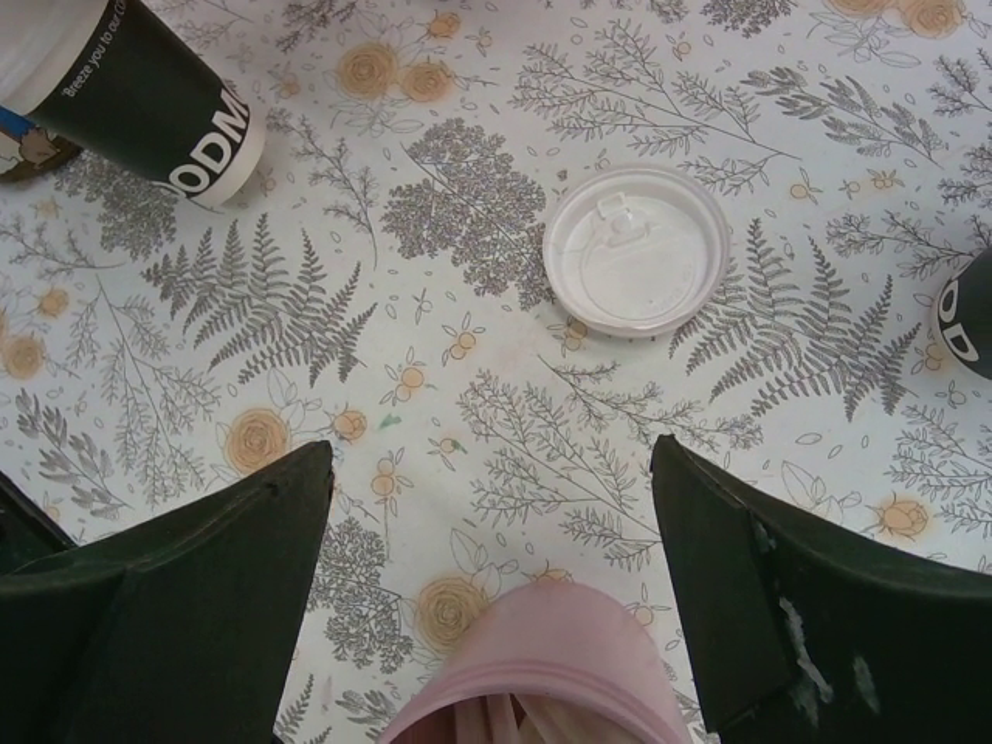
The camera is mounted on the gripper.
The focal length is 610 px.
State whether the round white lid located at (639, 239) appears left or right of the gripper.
Right.
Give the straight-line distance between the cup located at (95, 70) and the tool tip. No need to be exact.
About 26 centimeters.
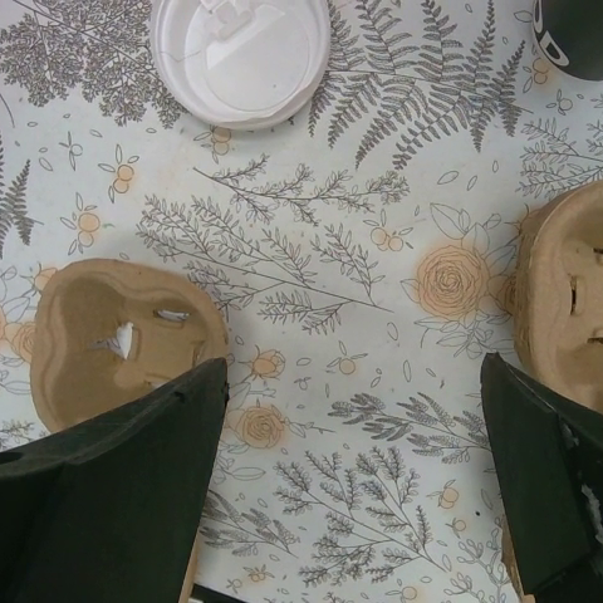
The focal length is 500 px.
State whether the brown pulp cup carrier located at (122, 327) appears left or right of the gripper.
Left.
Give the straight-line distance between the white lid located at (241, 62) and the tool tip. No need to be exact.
About 19 centimeters.
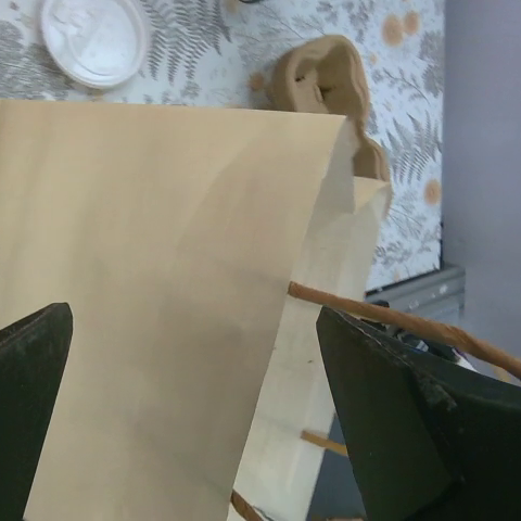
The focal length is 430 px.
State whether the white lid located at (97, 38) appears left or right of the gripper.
Left.
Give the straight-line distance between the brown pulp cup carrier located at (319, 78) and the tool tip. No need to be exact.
About 41 centimeters.
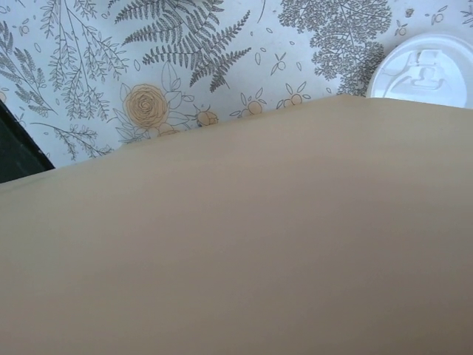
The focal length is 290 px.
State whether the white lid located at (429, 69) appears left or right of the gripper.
Right.
